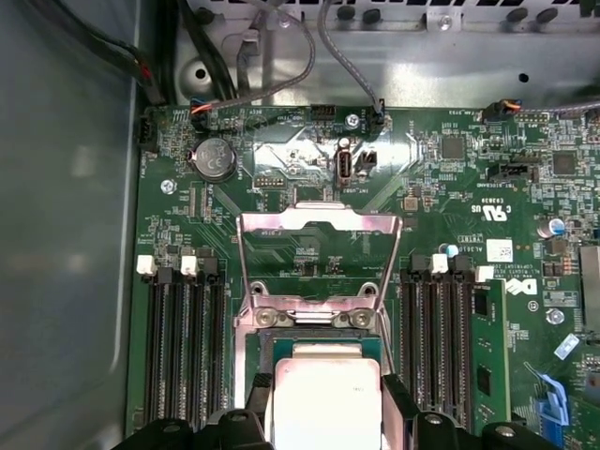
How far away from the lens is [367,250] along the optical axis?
0.187 m

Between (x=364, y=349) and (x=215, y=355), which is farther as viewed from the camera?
(x=215, y=355)

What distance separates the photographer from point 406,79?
21.0 cm

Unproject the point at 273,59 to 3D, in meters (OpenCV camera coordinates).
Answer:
(-0.015, -0.098, 0.213)

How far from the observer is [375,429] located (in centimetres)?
14.7

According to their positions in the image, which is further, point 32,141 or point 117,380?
point 117,380

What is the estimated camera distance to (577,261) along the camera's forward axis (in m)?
0.187

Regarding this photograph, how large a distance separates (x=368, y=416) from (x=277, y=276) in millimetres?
75

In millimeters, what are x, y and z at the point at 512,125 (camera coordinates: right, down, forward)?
(112, -55, 194)

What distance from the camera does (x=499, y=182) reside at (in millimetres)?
190

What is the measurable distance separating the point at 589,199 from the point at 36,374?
0.255m

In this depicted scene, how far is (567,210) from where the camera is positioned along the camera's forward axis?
189 millimetres

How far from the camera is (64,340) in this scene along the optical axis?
136 mm

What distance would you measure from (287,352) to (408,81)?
16.1 centimetres

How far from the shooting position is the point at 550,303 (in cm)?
18.5

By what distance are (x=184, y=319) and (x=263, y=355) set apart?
43 millimetres

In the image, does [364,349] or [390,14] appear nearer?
[364,349]
